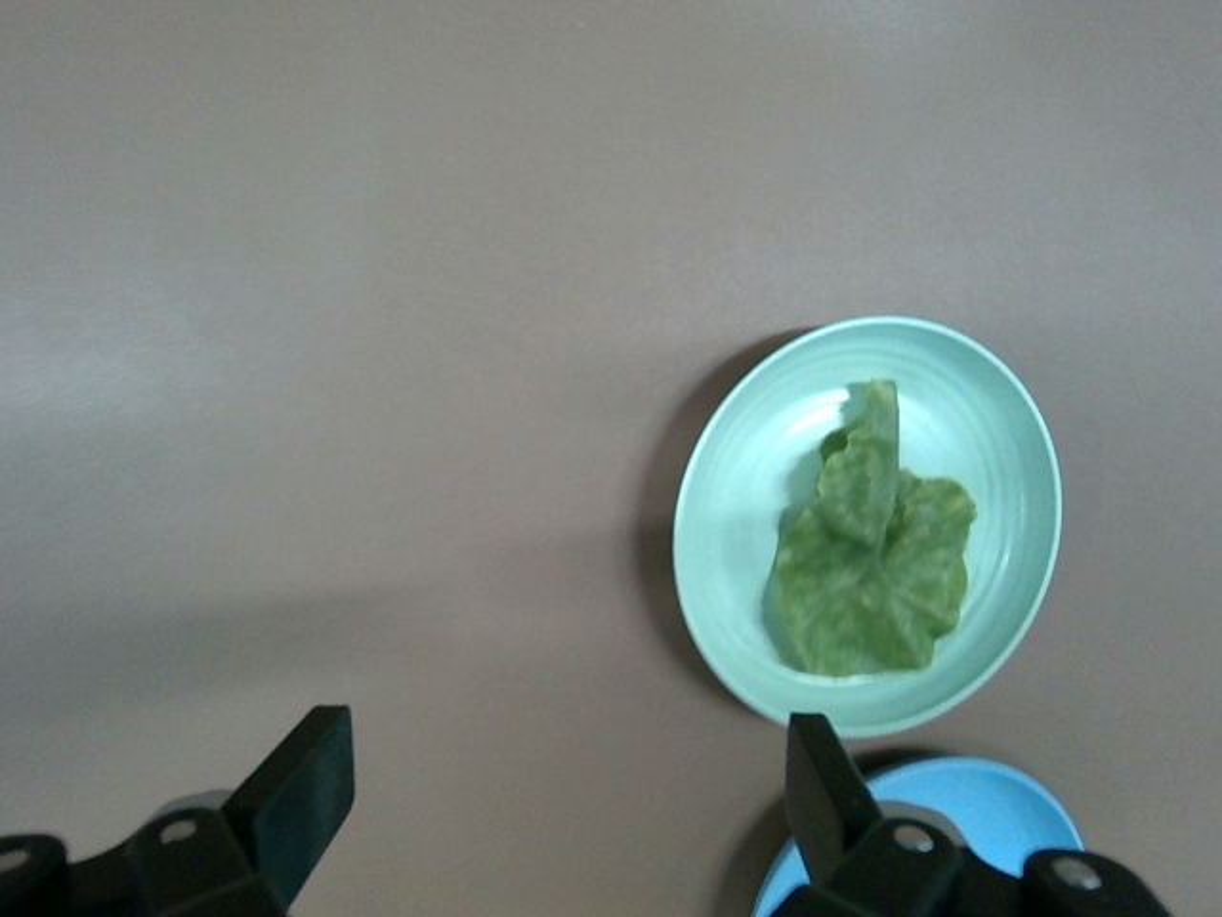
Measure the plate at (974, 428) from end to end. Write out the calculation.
True size ≈ 19.6 cm
Opposite edges: (867, 318), (867, 734)
Apparent size = 734 − 318 = 416 px
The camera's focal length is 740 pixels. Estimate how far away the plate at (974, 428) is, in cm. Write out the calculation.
Distance = focal length × true size ÷ apparent size = 740 × 19.6 ÷ 416 = 34.9 cm
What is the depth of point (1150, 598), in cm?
40.6
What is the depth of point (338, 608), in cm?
32.0
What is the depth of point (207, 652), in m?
0.31
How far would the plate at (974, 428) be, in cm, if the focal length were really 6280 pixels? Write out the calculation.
Distance = focal length × true size ÷ apparent size = 6280 × 19.6 ÷ 416 = 295.9 cm
